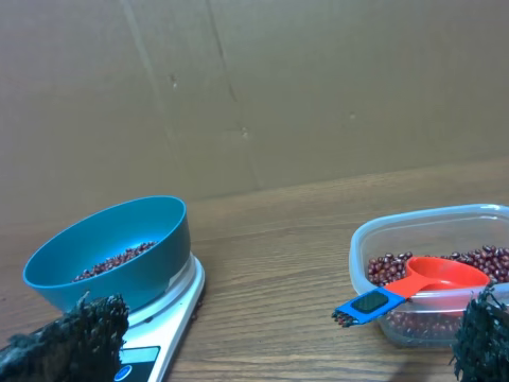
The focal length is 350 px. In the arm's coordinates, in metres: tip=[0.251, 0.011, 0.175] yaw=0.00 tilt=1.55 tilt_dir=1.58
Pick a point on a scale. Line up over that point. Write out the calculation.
Scale: at (158, 323)
Going straight down, the gripper lands: below the picture
Error right in the picture ≈ -0.177 m
Error up in the picture ≈ 0.184 m
Picture right, in the arm's axes = (cos(yaw), sin(yaw)) = (cos(0.00), sin(0.00)) = (1.000, 0.000)
Picture up, in the arm's axes = (-sin(yaw), cos(yaw)) = (0.000, 1.000)
Move = error right × picture right + error up × picture up = -0.177 × (1.000, 0.000) + 0.184 × (0.000, 1.000) = (-0.177, 0.184) m
New position = tip + move = (0.251, 0.011) + (-0.177, 0.184) = (0.074, 0.195) m
Length of the move = √((-0.177)² + 0.184²) = 0.255 m
Lined up already (within 0.02 m)? 0.255 ≥ 0.02, so no
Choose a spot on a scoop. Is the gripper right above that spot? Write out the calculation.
Scoop: at (437, 274)
Going straight down, the gripper lands: below the picture
Error right in the picture ≈ 0.092 m
Error up in the picture ≈ 0.155 m
Picture right, in the arm's axes = (cos(yaw), sin(yaw)) = (cos(0.00), sin(0.00)) = (1.000, 0.000)
Picture up, in the arm's axes = (-sin(yaw), cos(yaw)) = (0.000, 1.000)
Move = error right × picture right + error up × picture up = 0.092 × (1.000, 0.000) + 0.155 × (0.000, 1.000) = (0.092, 0.155) m
New position = tip + move = (0.251, 0.011) + (0.092, 0.155) = (0.343, 0.166) m
Length of the move = √(0.092² + 0.155²) = 0.180 m
Lined up (within 0.02 m)? 0.180 ≥ 0.02, so no
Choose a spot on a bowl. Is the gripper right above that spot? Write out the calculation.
Bowl: at (146, 219)
Going straight down, the gripper lands: below the picture
Error right in the picture ≈ -0.222 m
Error up in the picture ≈ 0.313 m
Picture right, in the arm's axes = (cos(yaw), sin(yaw)) = (cos(0.00), sin(0.00)) = (1.000, 0.000)
Picture up, in the arm's axes = (-sin(yaw), cos(yaw)) = (0.000, 1.000)
Move = error right × picture right + error up × picture up = -0.222 × (1.000, 0.000) + 0.313 × (0.000, 1.000) = (-0.222, 0.313) m
New position = tip + move = (0.251, 0.011) + (-0.222, 0.313) = (0.029, 0.324) m
Length of the move = √((-0.222)² + 0.313²) = 0.384 m
Lined up (within 0.02 m)? 0.384 ≥ 0.02, so no
